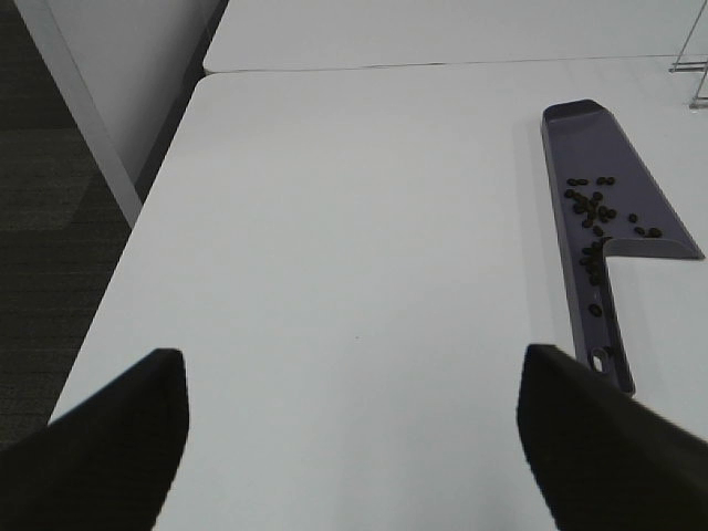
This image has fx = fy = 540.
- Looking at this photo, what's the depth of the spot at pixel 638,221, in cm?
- 47.8 centimetres.
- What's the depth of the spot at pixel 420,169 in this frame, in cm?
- 53.8 centimetres.
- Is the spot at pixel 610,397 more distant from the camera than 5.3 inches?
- No.
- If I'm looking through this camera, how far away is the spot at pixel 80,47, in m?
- 0.498 metres.
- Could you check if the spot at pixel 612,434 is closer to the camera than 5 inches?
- Yes.
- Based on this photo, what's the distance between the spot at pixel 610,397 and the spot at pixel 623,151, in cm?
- 50.7 centimetres.
